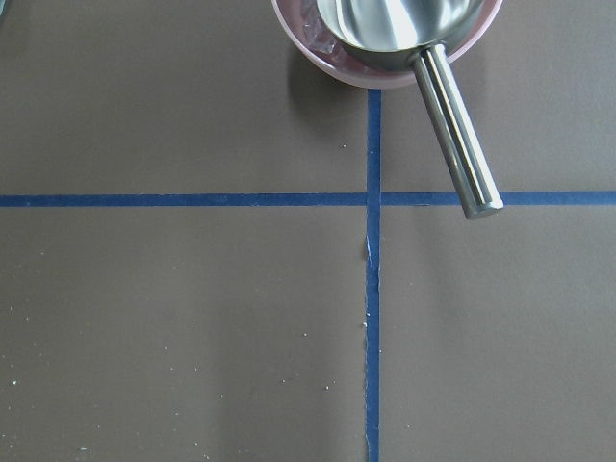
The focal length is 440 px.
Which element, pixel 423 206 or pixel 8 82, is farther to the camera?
pixel 8 82

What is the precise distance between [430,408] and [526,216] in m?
0.157

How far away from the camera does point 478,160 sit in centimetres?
22.4

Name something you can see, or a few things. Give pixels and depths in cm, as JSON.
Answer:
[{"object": "pink bowl", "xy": [316, 57], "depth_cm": 27.9}, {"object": "metal scoop", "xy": [433, 67], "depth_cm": 23.7}]

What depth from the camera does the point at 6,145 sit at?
37.9 cm

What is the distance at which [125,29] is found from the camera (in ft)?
1.215

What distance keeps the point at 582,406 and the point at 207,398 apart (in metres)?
0.275

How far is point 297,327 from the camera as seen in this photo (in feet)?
1.118

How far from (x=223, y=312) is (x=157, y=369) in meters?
0.071

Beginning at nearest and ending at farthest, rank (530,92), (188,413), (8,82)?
(530,92), (188,413), (8,82)

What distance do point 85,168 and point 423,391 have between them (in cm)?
32.1

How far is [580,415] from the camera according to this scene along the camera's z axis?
31.3cm

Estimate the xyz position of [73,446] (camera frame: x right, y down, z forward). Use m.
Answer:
(-0.191, 0.176, 0.359)

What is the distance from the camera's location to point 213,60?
0.359 m

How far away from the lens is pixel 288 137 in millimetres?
348

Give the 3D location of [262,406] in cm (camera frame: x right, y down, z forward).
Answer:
(-3.6, 13.6, 34.2)

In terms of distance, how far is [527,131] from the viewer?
1.071 feet
